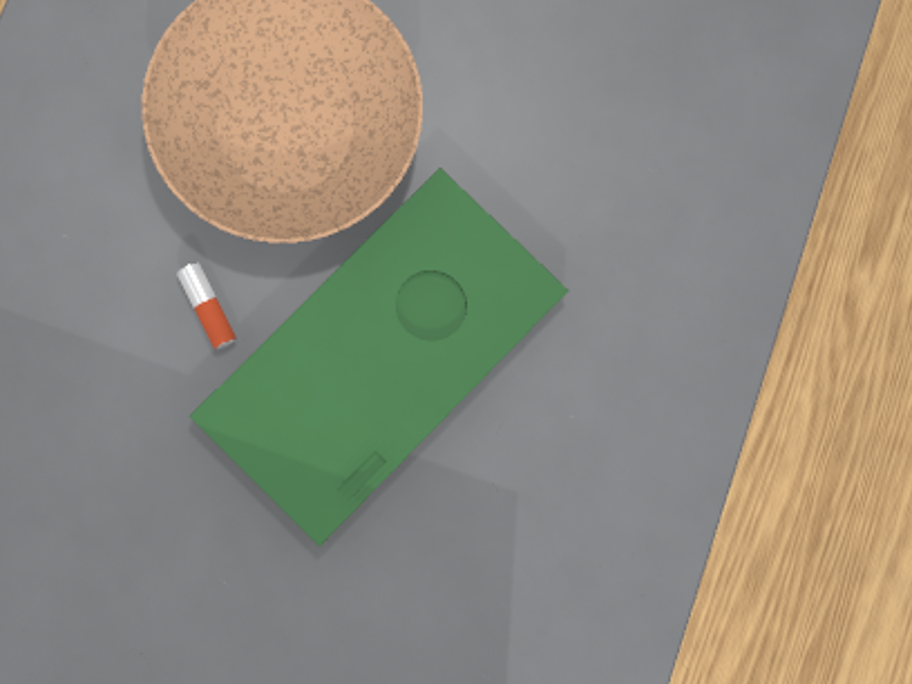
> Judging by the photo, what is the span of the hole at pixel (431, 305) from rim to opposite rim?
0.041 meters.
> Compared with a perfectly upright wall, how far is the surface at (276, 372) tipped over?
90 degrees.
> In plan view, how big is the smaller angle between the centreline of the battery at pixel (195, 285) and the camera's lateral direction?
63 degrees.
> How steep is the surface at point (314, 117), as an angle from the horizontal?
0 degrees.
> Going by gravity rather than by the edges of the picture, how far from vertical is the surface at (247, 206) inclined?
48 degrees.
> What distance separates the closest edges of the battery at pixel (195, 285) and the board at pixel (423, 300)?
0.014 meters.
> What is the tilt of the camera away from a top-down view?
9 degrees.
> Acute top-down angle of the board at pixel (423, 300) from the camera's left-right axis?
46 degrees.
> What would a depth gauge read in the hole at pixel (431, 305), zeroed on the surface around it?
0.005 meters.
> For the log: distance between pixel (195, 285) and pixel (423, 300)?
0.131 meters.
